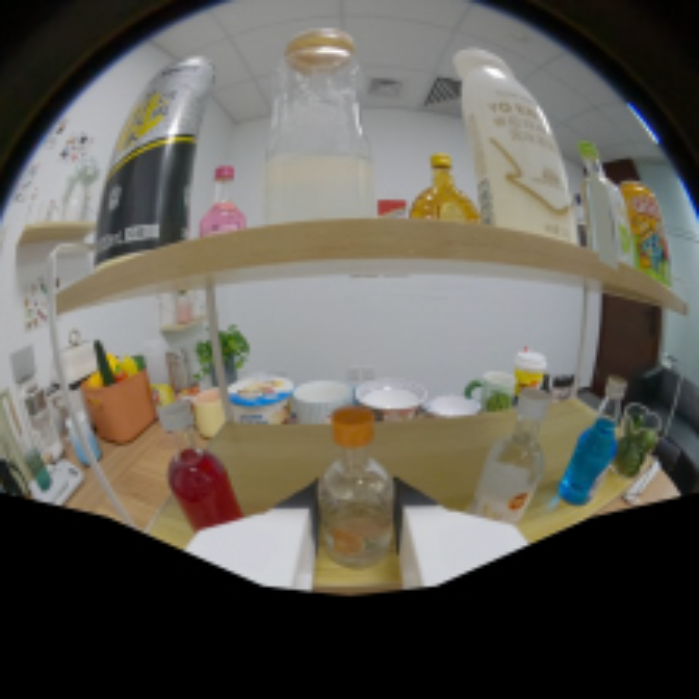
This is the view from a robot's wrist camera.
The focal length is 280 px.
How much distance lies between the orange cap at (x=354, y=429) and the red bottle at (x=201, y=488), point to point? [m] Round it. 0.09
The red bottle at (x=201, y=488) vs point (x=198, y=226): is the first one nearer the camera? yes
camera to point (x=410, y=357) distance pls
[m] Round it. 2.01
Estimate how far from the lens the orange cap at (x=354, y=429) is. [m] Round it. 0.10
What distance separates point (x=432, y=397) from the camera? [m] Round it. 2.09
